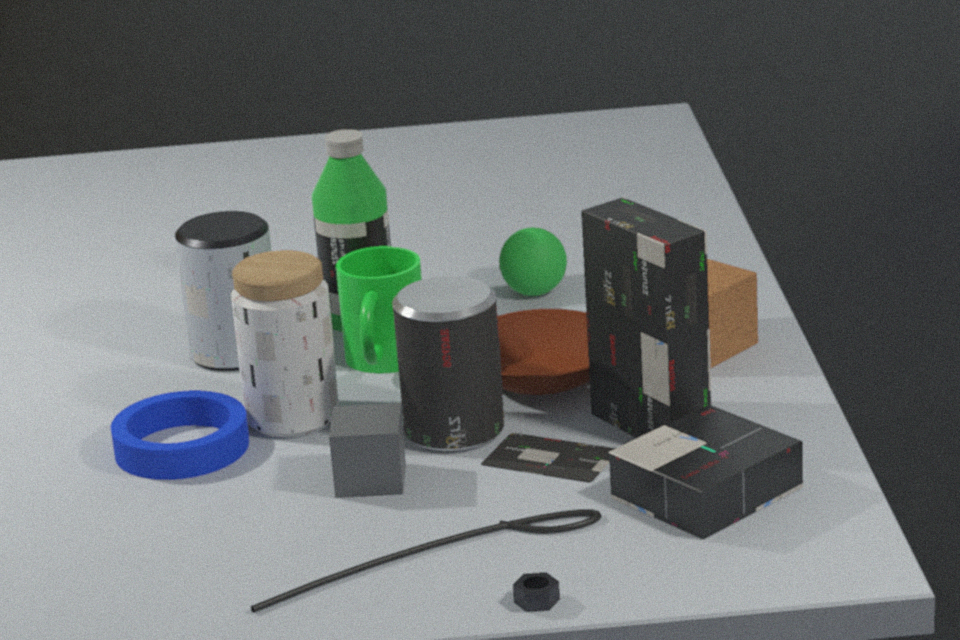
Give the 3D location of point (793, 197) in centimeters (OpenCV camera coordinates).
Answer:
(54.4, -21.3, 394.9)

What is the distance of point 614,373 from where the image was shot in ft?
5.362

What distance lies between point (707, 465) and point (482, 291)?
0.218 meters

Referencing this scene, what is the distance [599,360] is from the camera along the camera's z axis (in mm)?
1646

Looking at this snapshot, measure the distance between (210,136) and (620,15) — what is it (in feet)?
3.524

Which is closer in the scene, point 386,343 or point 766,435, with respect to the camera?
point 766,435

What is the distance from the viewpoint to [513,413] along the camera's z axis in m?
1.686

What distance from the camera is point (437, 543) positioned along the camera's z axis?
150.5 centimetres

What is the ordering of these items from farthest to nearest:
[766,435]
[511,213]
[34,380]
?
[511,213]
[34,380]
[766,435]

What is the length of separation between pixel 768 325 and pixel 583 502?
31.9 centimetres

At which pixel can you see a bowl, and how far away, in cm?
(543, 350), 177.1 cm

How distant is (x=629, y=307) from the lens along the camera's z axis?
1.595 m

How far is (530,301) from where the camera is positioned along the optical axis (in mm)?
1878

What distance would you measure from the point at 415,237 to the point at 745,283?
39.1cm

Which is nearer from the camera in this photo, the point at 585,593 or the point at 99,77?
the point at 585,593

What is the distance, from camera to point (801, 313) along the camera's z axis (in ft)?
11.456

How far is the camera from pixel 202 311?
176.9 cm

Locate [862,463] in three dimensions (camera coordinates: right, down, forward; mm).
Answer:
(265, 100, 1578)
